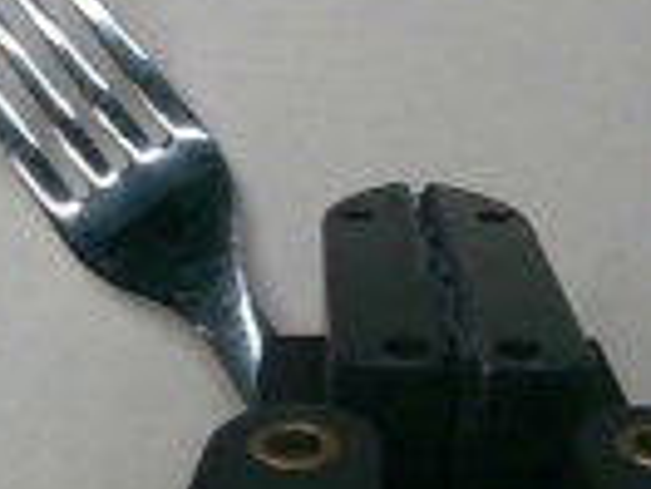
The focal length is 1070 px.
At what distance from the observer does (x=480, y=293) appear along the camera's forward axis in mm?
88

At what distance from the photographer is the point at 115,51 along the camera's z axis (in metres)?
0.160

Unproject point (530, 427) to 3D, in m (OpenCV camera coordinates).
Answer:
(0.015, 0.014, 0.079)

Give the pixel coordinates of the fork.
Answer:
(96,155)

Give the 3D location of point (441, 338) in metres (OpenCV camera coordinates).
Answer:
(0.009, 0.007, 0.084)

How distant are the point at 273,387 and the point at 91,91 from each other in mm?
82

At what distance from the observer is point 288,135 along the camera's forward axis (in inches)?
5.79

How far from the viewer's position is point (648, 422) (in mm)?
77

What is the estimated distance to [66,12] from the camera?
166 millimetres

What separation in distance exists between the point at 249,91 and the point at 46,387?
0.161 ft

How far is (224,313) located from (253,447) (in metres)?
0.064

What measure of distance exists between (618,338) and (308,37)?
0.062m

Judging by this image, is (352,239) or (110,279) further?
(110,279)

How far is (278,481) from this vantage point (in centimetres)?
7.0

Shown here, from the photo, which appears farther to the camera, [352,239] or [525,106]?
[525,106]

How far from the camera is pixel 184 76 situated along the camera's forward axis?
0.511 feet

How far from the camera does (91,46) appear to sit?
0.161 meters
